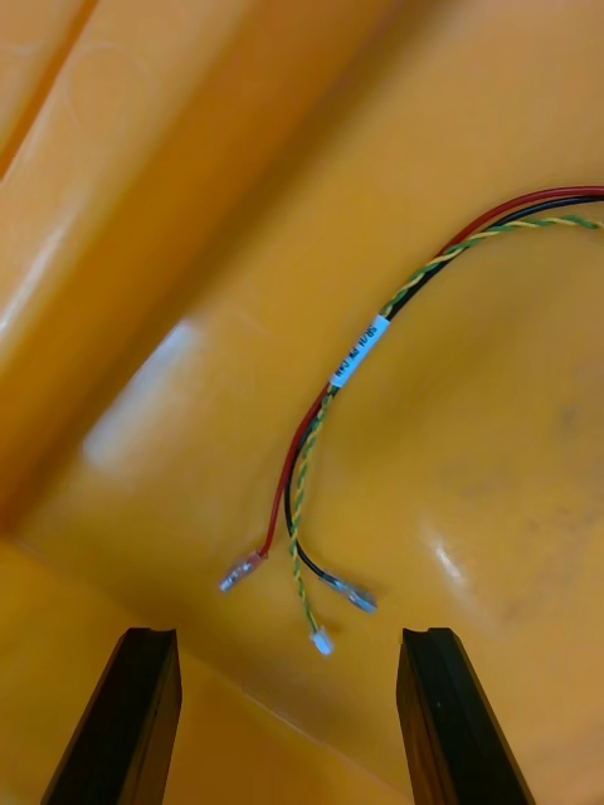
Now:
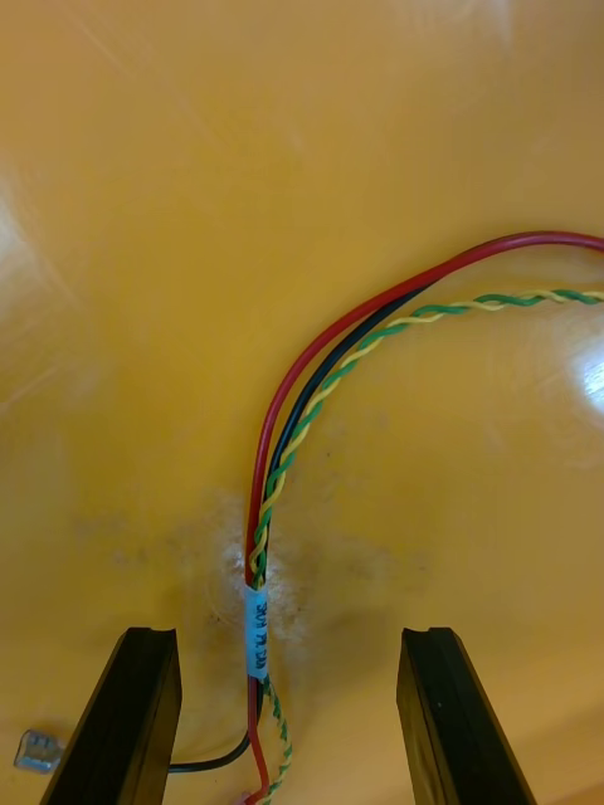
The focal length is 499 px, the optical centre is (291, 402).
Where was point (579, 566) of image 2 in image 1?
out of view
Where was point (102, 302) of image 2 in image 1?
[445, 339]
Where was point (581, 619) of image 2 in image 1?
out of view
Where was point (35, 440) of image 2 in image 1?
[410, 432]
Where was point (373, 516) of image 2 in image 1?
out of view
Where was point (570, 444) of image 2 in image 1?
out of view
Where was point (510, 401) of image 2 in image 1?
out of view
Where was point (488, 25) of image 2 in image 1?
out of view
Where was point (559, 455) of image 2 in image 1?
out of view
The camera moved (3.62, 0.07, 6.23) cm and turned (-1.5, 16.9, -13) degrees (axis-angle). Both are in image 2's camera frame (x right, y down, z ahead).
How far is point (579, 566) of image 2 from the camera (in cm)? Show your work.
Same point in image 1: out of view, so can't triangulate
Depth by eye ≈ 12.0 cm
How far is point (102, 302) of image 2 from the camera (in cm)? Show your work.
Same point in image 1: (445, 339)
Lens distortion: small
Corrected for the turn = (445, 339) rotated by (1.5, -16.9, 13) degrees = (306, 347)
Shift in x = 306 − 102 = 204 px
Pixels from centre = 306 − 291 = 15 px
Depth = (focal length × move right − pixels from centre × move ahead) ÷ shift = (499 × 3.62 − 15 × 6.23) ÷ 204 = (1806.38 − 93.45) ÷ 204 = 1712.93 ÷ 204 = 8.4 cm
